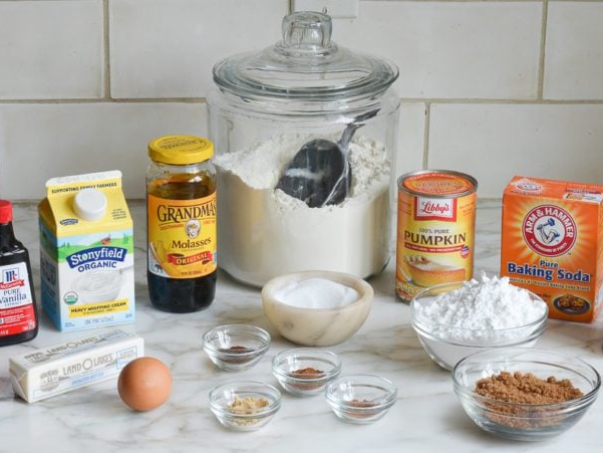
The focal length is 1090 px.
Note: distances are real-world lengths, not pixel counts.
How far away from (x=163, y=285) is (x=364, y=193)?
0.95 feet

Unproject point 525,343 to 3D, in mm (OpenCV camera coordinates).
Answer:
(253, 132, 1230)

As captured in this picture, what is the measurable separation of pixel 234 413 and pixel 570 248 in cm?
50

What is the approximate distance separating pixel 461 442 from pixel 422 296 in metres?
0.26

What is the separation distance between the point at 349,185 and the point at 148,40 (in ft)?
1.37

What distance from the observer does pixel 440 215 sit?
1.37 meters

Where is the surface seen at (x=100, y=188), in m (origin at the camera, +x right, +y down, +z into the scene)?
(-0.25, -0.05, 1.35)

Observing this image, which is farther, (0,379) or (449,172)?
(449,172)

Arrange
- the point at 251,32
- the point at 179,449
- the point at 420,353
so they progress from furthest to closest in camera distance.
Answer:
the point at 251,32 → the point at 420,353 → the point at 179,449

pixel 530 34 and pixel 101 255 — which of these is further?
pixel 530 34

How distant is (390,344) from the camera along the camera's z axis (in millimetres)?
1332

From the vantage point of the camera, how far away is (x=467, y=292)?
1260 mm

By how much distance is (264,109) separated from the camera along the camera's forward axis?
1.43 metres

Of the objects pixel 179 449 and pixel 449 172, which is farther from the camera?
pixel 449 172

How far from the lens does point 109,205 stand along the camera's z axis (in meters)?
1.34

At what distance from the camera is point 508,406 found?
1093mm

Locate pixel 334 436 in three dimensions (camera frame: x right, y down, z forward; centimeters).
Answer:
(3, 21, 112)

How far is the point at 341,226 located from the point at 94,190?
321mm

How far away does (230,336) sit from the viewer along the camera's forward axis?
1315mm

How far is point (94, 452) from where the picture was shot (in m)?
1.09

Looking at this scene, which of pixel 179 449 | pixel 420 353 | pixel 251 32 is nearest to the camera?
pixel 179 449

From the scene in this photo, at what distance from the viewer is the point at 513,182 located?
4.61 feet

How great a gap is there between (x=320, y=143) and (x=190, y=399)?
41 centimetres
